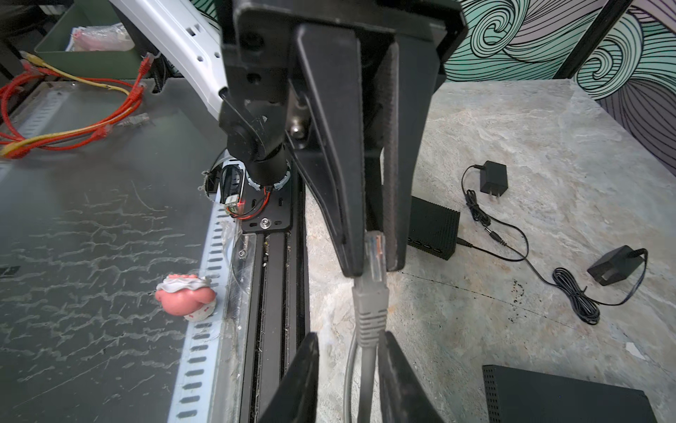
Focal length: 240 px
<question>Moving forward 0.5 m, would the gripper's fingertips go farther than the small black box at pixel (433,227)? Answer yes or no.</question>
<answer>yes</answer>
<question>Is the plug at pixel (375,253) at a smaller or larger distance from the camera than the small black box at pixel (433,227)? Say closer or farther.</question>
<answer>closer</answer>
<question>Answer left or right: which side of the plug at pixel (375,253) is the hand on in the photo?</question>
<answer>left</answer>
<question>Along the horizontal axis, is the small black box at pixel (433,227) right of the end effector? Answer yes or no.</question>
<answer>yes</answer>
